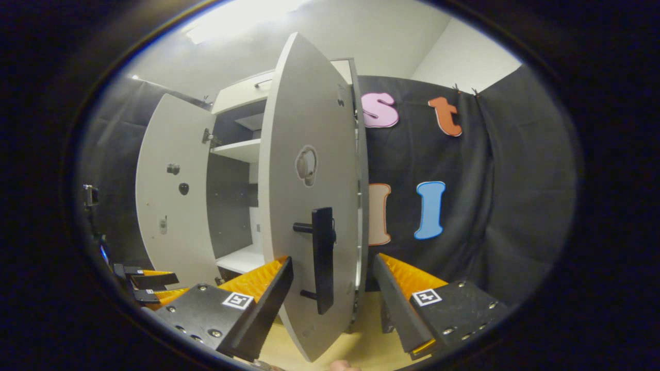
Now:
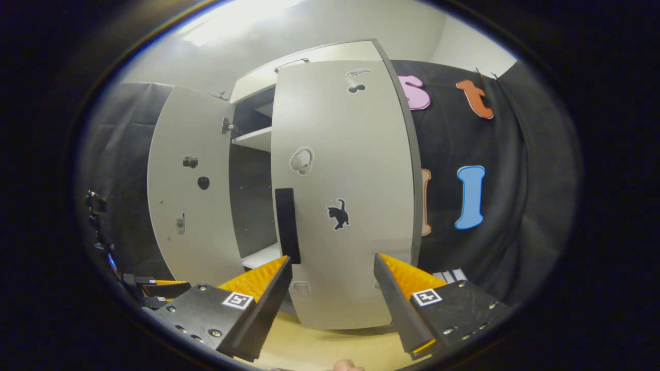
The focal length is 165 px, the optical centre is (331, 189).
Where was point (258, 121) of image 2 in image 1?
[236, 133]
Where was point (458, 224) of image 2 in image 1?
[417, 235]
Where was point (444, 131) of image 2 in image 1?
[408, 148]
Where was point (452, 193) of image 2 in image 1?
[411, 206]
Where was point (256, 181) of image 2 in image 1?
[229, 189]
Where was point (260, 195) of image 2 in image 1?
[233, 202]
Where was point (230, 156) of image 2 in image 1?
[208, 165]
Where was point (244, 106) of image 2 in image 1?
[224, 117]
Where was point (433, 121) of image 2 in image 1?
[398, 139]
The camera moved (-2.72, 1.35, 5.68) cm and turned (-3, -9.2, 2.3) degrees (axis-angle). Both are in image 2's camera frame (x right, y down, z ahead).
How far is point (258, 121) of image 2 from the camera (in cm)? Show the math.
In image 1: (236, 133)
Lens distortion: too large to triangulate
Depth by eye ~ 52.5 cm
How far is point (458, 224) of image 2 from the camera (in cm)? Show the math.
In image 1: (417, 235)
Lens distortion: too large to triangulate
Depth by eye ~ 45.4 cm
